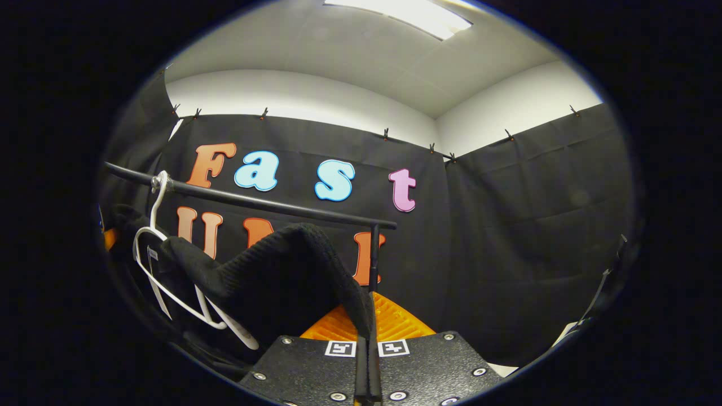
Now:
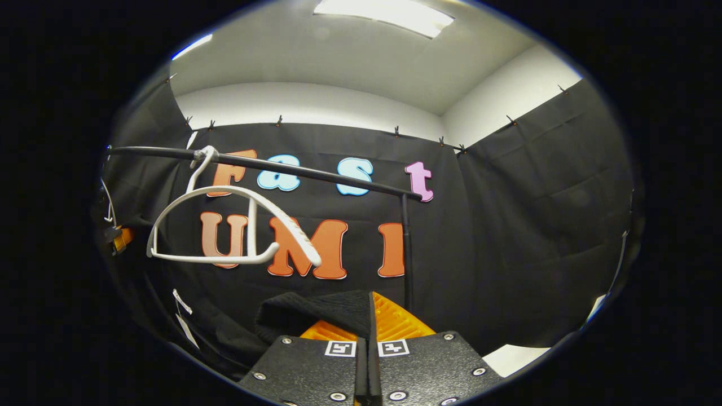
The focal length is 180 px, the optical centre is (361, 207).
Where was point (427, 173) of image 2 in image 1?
[412, 182]
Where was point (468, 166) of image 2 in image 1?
[455, 177]
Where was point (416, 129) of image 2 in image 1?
[407, 132]
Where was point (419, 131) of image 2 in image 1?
[410, 134]
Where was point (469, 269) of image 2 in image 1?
[443, 282]
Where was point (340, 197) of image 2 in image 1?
[317, 201]
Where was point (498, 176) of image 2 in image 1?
[486, 191]
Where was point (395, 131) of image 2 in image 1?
[384, 133]
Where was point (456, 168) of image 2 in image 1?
[442, 178]
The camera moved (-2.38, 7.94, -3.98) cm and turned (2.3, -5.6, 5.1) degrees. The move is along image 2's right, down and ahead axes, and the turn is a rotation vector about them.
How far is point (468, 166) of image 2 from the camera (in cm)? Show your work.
Same point in image 1: (455, 177)
Lens distortion: too large to triangulate
Depth by eye ≈ 116.2 cm
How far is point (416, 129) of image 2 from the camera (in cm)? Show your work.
Same point in image 1: (407, 132)
Lens distortion: too large to triangulate
Depth by eye ≈ 181.3 cm
